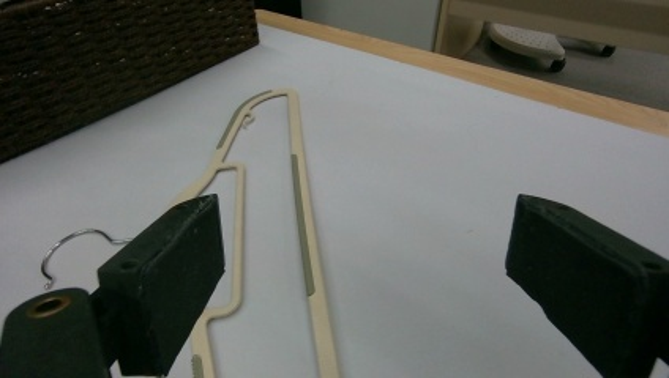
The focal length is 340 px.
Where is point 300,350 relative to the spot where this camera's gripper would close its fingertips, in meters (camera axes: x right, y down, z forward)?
(-0.029, 0.091, 0.094)

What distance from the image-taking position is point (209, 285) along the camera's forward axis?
3.47 inches

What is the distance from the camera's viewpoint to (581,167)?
12.10 inches

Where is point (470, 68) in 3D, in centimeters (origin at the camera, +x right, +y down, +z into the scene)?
(19.6, -17.2, 48.7)

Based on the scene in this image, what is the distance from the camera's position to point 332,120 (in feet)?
1.233

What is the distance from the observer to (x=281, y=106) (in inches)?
15.79

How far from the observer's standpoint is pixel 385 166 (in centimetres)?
32.0

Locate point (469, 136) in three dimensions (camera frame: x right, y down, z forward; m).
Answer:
(0.137, -0.053, 0.346)

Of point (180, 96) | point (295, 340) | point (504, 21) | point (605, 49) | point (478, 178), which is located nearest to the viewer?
point (295, 340)

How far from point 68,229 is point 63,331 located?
28.9 centimetres

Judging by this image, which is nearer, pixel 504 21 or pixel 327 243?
pixel 327 243

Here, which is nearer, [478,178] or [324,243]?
[324,243]

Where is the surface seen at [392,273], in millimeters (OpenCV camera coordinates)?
(41, 60, 241)

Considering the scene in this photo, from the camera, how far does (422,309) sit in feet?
0.726

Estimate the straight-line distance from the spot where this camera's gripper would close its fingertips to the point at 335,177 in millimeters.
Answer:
201

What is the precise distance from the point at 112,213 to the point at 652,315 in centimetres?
33.8

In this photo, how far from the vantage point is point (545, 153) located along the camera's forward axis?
1.060 ft

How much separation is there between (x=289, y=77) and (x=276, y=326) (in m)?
0.329

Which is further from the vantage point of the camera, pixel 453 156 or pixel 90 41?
pixel 90 41

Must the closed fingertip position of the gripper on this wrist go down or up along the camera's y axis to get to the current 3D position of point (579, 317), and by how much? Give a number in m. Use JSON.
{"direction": "down", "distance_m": 0.022}

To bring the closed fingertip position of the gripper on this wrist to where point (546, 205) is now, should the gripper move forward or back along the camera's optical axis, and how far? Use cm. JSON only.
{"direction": "back", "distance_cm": 2.7}

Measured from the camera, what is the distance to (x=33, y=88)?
13.25 inches

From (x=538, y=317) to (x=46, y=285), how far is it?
1.102ft

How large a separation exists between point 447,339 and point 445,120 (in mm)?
235

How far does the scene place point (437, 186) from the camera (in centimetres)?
29.9

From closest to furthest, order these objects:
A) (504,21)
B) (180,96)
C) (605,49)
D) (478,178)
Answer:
(478,178), (180,96), (504,21), (605,49)

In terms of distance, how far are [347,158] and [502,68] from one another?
1.637 meters
